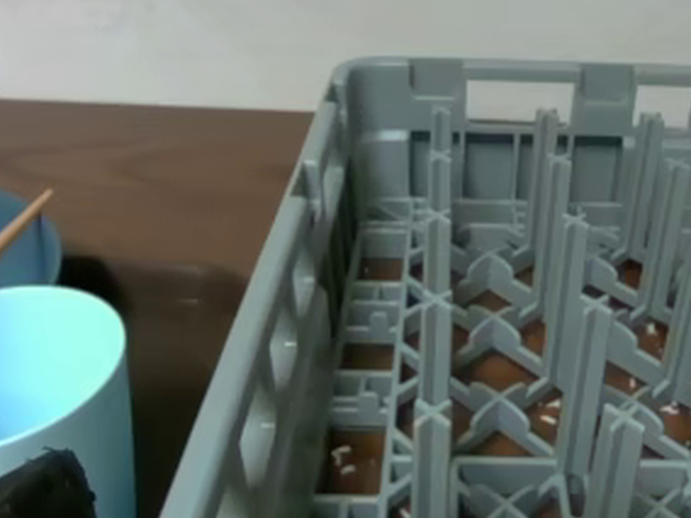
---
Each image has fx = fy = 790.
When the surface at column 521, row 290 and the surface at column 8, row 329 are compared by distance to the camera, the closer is the surface at column 8, row 329.
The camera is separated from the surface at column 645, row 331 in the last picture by 0.368 m.
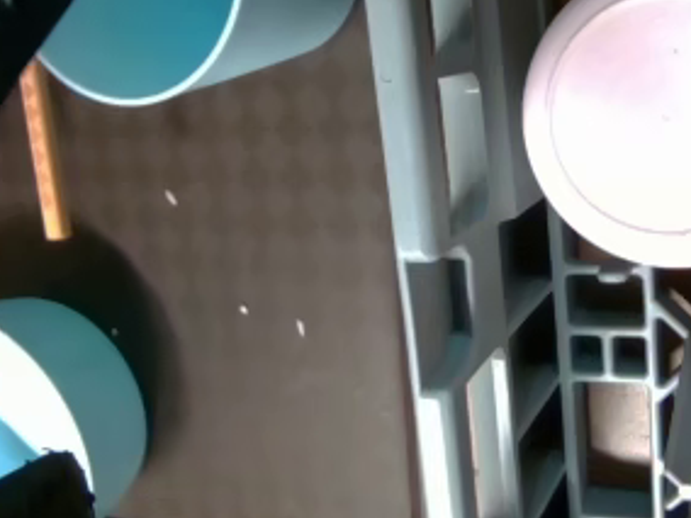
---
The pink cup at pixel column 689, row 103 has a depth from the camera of 0.126 m.
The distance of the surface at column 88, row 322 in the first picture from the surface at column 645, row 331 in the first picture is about 0.247 m.
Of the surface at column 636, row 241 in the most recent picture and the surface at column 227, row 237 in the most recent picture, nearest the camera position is the surface at column 636, row 241 in the most recent picture.
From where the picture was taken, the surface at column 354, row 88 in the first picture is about 0.408 m away.
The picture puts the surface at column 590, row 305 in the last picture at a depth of 0.244 m.
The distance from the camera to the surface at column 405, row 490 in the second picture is 0.308 m.
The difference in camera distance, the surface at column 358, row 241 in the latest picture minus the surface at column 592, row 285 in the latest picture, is 0.045 m.
